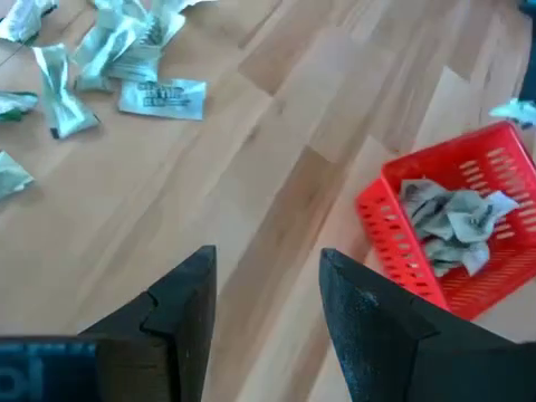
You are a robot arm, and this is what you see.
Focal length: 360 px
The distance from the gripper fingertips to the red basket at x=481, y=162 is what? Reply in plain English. The straight-line distance between the gripper tips and the red basket at x=481, y=162 is 304 mm.
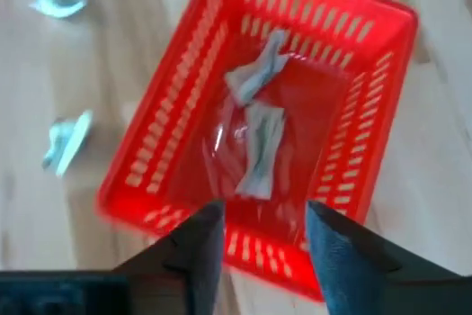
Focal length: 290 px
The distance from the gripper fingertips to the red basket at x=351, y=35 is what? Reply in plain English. The straight-line distance between the gripper tips and the red basket at x=351, y=35 is 129 mm.
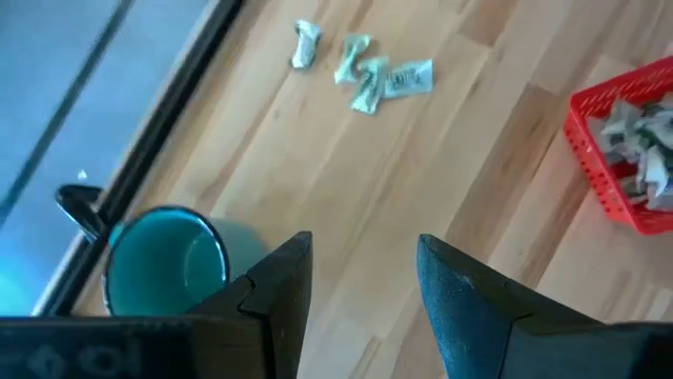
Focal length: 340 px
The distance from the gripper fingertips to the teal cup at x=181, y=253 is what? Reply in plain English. The straight-line distance between the gripper tips and the teal cup at x=181, y=253 is 294 mm.
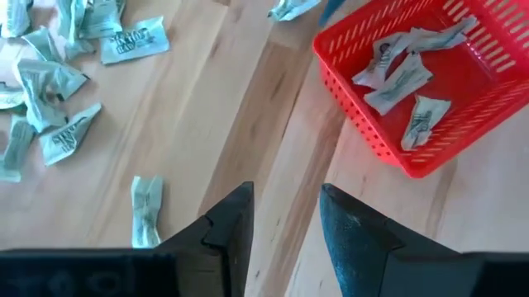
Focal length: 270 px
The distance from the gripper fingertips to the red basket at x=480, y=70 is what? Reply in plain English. The straight-line distance between the gripper tips and the red basket at x=480, y=70 is 232 mm.
